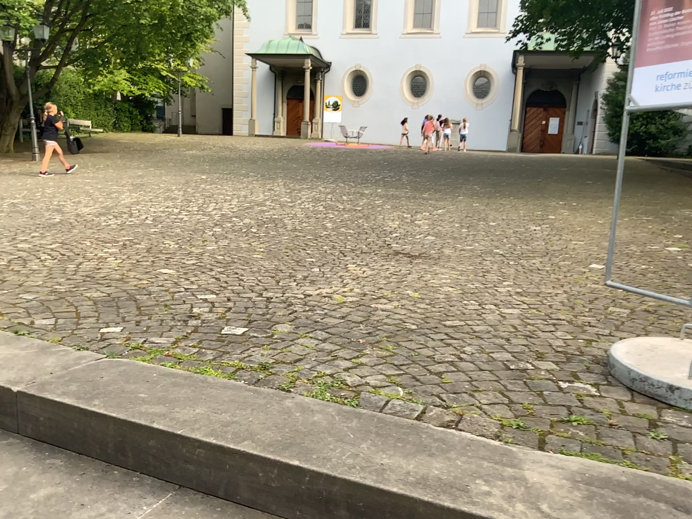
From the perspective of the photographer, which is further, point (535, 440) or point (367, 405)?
point (367, 405)

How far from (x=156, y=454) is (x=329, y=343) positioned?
0.89 metres

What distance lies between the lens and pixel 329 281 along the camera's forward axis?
3523 mm

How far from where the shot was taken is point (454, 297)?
319 cm

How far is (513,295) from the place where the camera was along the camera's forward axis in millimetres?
3297

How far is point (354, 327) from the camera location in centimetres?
251

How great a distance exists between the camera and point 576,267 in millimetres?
4234

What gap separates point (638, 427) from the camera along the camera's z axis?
1603 mm

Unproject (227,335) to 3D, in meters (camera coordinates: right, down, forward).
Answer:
(-0.46, 0.30, 2.33)

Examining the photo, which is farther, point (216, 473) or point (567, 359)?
point (567, 359)

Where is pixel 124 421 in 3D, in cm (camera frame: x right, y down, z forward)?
(-59, 44, 156)

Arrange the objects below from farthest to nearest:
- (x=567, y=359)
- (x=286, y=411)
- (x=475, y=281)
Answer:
(x=475, y=281), (x=567, y=359), (x=286, y=411)

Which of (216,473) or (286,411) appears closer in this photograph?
(216,473)

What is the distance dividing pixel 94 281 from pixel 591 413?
265 cm

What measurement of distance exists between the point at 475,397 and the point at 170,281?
82.9 inches

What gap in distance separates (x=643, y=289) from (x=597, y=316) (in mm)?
968

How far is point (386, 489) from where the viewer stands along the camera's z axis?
4.13ft

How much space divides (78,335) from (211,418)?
102 cm

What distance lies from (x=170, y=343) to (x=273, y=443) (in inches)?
36.2

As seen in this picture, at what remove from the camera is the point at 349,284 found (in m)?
3.46

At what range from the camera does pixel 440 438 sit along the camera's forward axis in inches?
57.7

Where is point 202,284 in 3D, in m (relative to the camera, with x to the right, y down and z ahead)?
(-0.79, 0.14, 3.30)

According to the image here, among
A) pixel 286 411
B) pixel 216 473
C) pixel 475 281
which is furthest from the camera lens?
pixel 475 281
